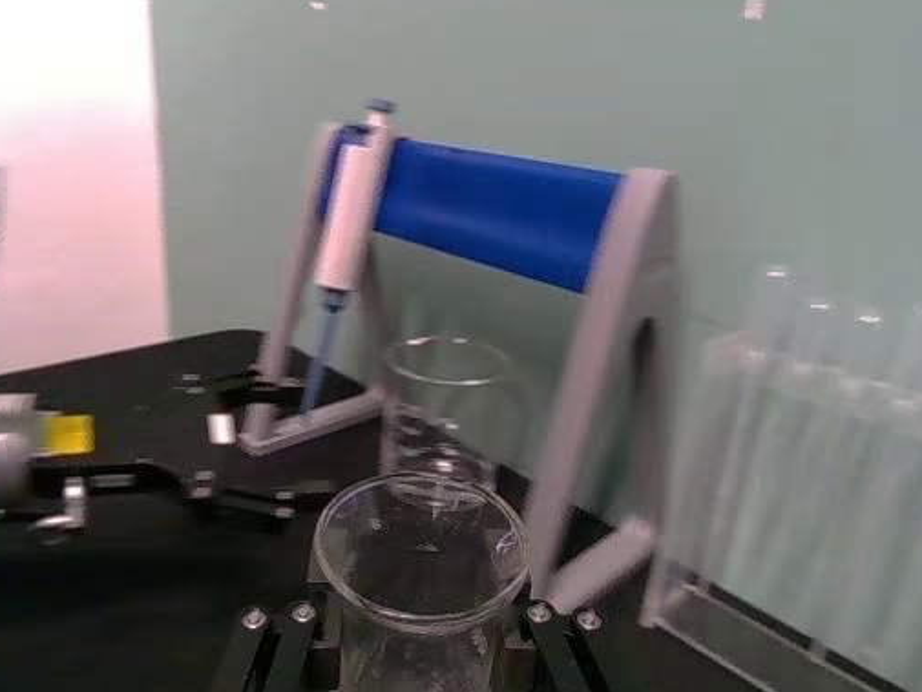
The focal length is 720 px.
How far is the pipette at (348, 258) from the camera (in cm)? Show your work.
Real size ≈ 3.4 cm
Endpoints: (318, 252), (365, 262)
Size in pixels = sqrt((365 - 318)^2 + (262 - 252)^2) = 48 px
Distance = focal length * real size / size in pixels = 720 * 3.4 / 48 = 51.0 cm
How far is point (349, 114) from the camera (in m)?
0.690
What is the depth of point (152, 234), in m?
1.076
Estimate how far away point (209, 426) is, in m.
0.389
